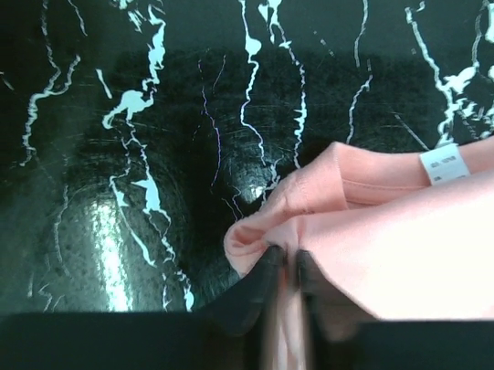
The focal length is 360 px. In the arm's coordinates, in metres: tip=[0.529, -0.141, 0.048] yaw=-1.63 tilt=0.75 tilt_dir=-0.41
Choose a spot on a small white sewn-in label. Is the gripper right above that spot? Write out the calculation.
Small white sewn-in label: pixel (443, 163)
Where the gripper would land: (289, 257)
Error right in the image ≈ 0.091 m
Error up in the image ≈ 0.038 m
Image right, in the arm's axes = (cos(yaw), sin(yaw)) = (cos(-1.63), sin(-1.63)) = (-0.059, -0.998)
Image up, in the arm's axes = (-sin(yaw), cos(yaw)) = (0.998, -0.059)
Move = error right * image right + error up * image up = 0.091 * (-0.059, -0.998) + 0.038 * (0.998, -0.059) = (0.033, -0.093) m
New position = tip + move = (0.529, -0.141) + (0.033, -0.093) = (0.562, -0.234) m
Distance to move = sqrt(0.033^2 + (-0.093)^2) = 0.099 m
Lined up (within 0.02 m)? 0.099 >= 0.02, so no
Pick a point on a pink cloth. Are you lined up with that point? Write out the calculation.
Pink cloth: pixel (486, 245)
Where the gripper would land: (289, 257)
Error right in the image ≈ 0.102 m
Error up in the image ≈ -0.001 m
Image right, in the arm's axes = (cos(yaw), sin(yaw)) = (cos(-1.63), sin(-1.63)) = (-0.059, -0.998)
Image up, in the arm's axes = (-sin(yaw), cos(yaw)) = (0.998, -0.059)
Move = error right * image right + error up * image up = 0.102 * (-0.059, -0.998) + (-0.001) * (0.998, -0.059) = (-0.007, -0.102) m
New position = tip + move = (0.529, -0.141) + (-0.007, -0.102) = (0.522, -0.243) m
Distance to move = sqrt((-0.007)^2 + (-0.102)^2) = 0.102 m
Lined up (within 0.02 m)? 0.102 >= 0.02, so no
